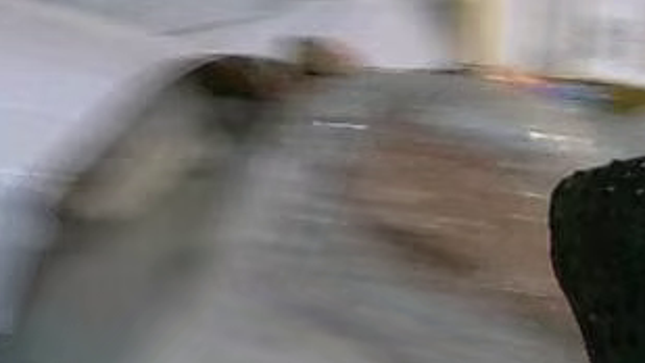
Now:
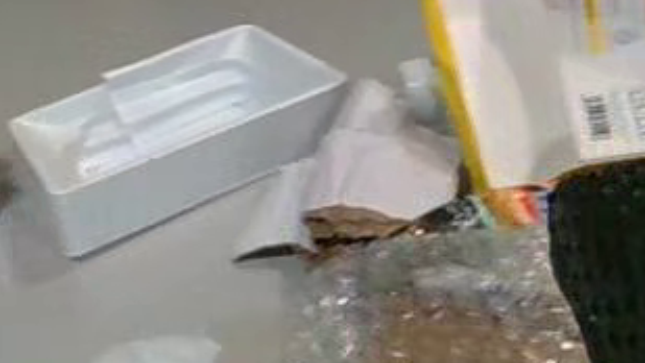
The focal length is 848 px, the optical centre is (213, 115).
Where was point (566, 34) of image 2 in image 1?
out of view
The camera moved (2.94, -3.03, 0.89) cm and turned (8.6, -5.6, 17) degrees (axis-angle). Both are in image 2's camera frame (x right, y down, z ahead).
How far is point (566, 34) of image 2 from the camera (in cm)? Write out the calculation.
Match in image 1: out of view, so can't triangulate
Estimated depth ≈ 29.8 cm
